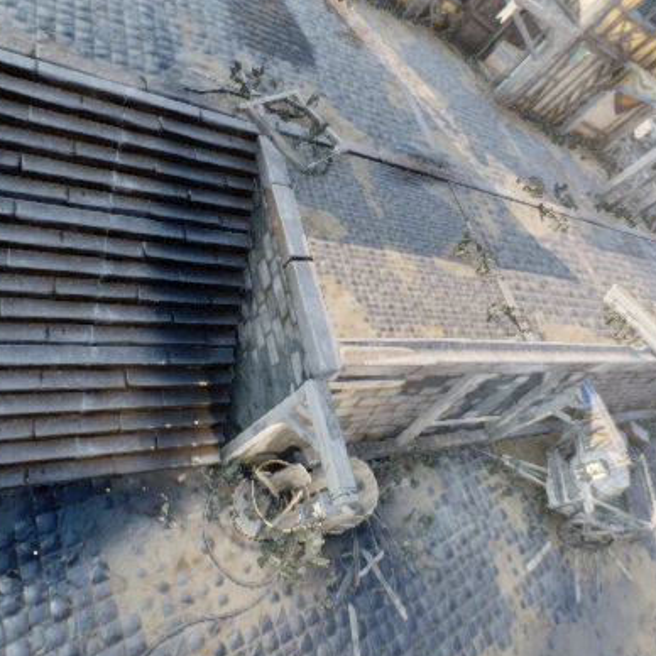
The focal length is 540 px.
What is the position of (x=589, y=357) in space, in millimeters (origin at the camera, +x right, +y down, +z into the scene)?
(5137, 504, 10889)

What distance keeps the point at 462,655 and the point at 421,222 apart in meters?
7.47

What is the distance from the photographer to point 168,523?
8344 millimetres

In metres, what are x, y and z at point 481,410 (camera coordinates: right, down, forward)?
(3.15, 1.59, 11.56)

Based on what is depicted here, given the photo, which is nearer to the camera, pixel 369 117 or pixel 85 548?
pixel 85 548

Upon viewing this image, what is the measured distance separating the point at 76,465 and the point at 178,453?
4.76 feet

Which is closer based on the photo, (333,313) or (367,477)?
(333,313)

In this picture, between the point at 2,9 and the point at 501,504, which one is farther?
the point at 501,504

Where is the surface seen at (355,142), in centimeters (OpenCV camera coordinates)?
(53, -357, 993)

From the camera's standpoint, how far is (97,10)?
765 cm

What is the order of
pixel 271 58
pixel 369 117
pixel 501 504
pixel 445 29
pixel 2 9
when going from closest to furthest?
pixel 2 9, pixel 271 58, pixel 369 117, pixel 501 504, pixel 445 29

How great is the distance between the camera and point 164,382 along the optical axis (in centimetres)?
824

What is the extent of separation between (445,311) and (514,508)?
591 centimetres

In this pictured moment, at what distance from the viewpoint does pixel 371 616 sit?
9530 mm

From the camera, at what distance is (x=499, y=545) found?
11872 mm

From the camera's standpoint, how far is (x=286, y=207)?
799cm

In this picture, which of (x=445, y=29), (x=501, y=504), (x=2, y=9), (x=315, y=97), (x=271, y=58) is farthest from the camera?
(x=445, y=29)

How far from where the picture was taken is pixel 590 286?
505 inches

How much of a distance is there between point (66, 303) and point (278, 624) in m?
5.51

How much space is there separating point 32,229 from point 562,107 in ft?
54.1

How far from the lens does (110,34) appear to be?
24.9ft

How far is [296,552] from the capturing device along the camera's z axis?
9099 mm

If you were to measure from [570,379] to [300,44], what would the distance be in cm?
934
